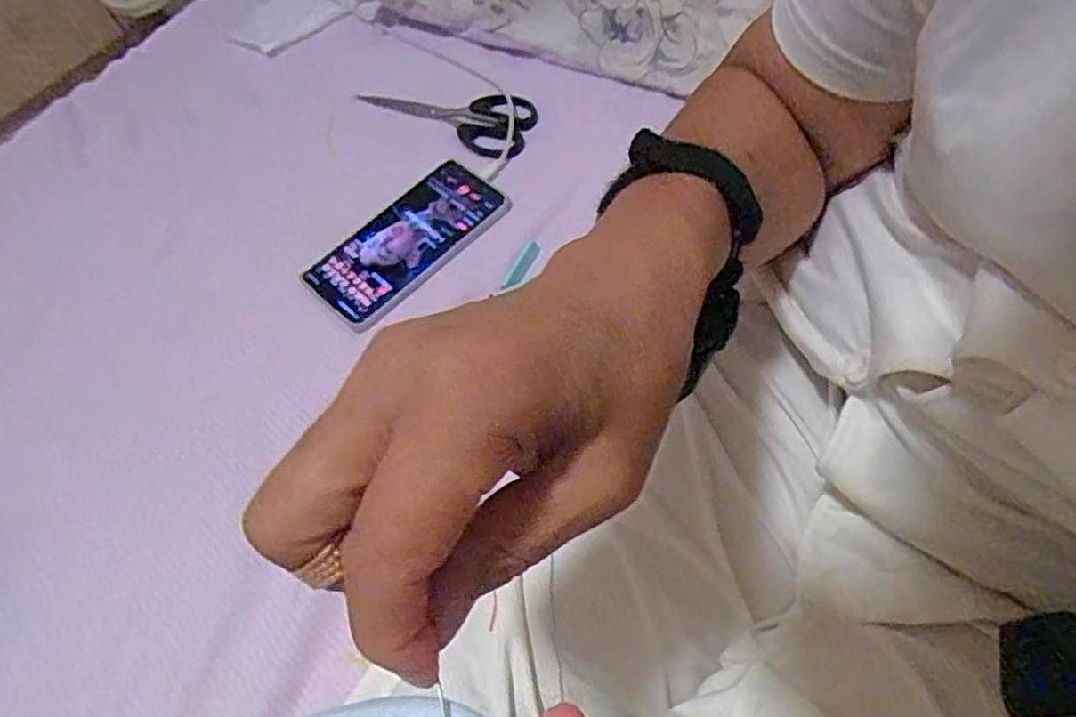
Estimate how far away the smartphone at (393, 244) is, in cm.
55.1
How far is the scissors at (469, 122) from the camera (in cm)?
63.4
